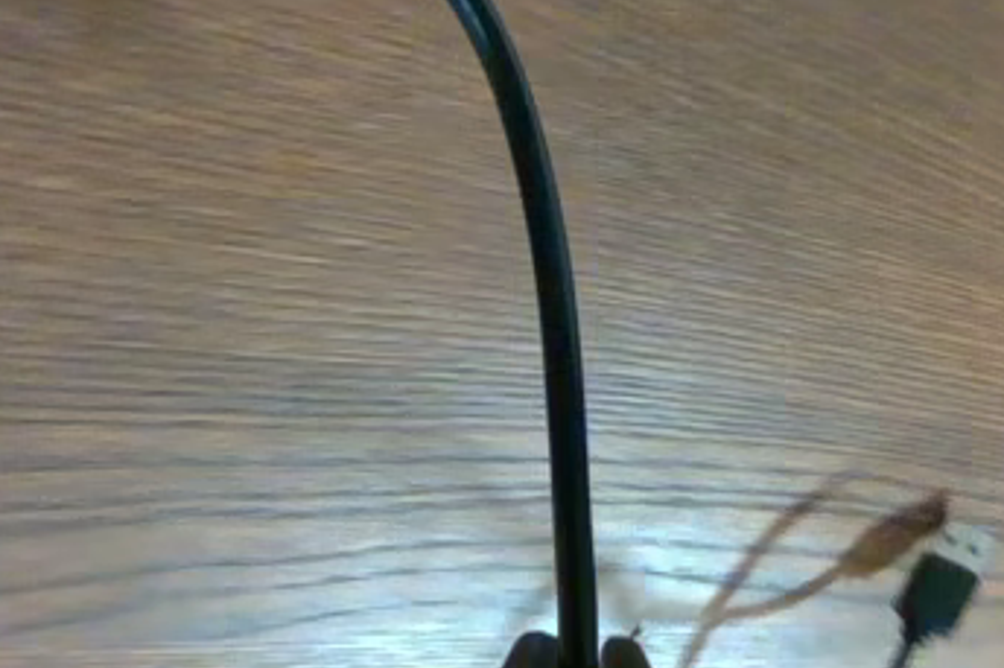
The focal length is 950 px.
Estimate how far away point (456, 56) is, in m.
0.14
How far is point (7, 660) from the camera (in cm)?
13.6
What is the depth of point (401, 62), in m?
0.14
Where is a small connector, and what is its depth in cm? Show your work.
Location: (944, 573)
Opposite edges: (911, 639), (972, 526)
Size in pixels = √((972 - 911)² + (639 - 526)²) = 128 px
Real size ≈ 3.4 cm
Depth = focal length × real size / size in pixels = 950 × 3.4 / 128 = 25.2 cm
